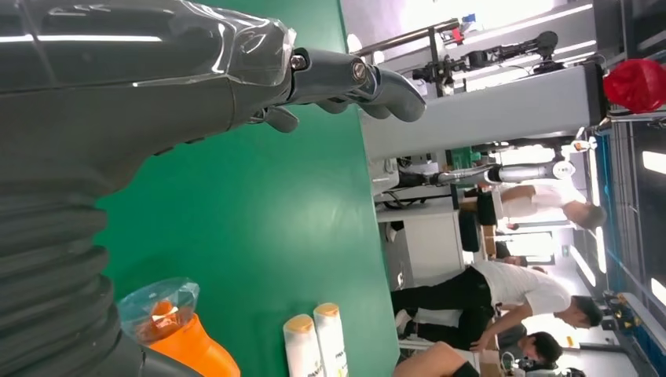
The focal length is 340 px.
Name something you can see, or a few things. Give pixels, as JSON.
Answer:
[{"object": "orange bottle", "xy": [188, 349]}]

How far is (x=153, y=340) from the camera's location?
0.705 ft
